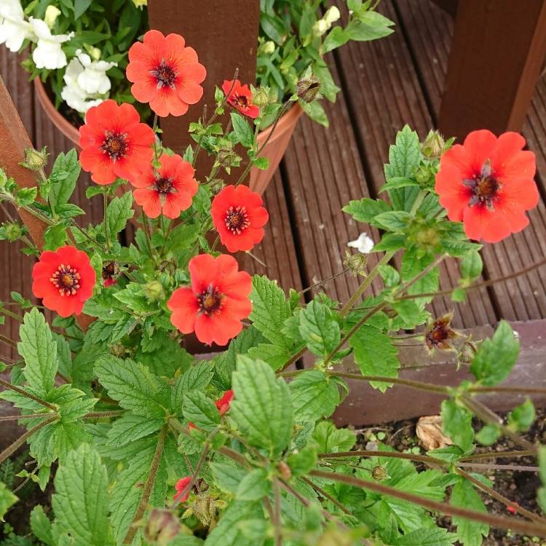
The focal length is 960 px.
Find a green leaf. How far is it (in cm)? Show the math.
Location: (261, 405)
Edges: (245, 356), (277, 453)
Size in the image = sqrt((277 - 245)^2 + (453 - 356)^2) = 102 px
True size ≈ 3.2 cm
Distance = focal length * true size / size in the image = 960 * 3.2 / 102 = 30.1 cm
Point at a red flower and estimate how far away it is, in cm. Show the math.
Location: (488, 184)
Edges: (485, 130), (492, 241)
Size in the image = sqrt((492 - 485)^2 + (241 - 130)^2) = 111 px
True size ≈ 3.7 cm
Distance = focal length * true size / size in the image = 960 * 3.7 / 111 = 32.0 cm
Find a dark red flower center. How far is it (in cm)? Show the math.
Location: (483, 188)
Edges: (483, 206), (486, 161)
Size in the image = sqrt((486 - 483)^2 + (206 - 161)^2) = 45 px
True size ≈ 1.5 cm
Distance = focal length * true size / size in the image = 960 * 1.5 / 45 = 32.0 cm
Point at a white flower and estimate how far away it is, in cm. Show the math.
Location: (76, 89)
Edges: (68, 62), (84, 113)
Size in the image = sqrt((84 - 68)^2 + (113 - 62)^2) = 53 px
True size ≈ 2.8 cm
Distance = focal length * true size / size in the image = 960 * 2.8 / 53 = 50.7 cm
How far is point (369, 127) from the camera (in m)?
0.66
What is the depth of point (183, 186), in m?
0.39
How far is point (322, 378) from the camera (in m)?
0.36
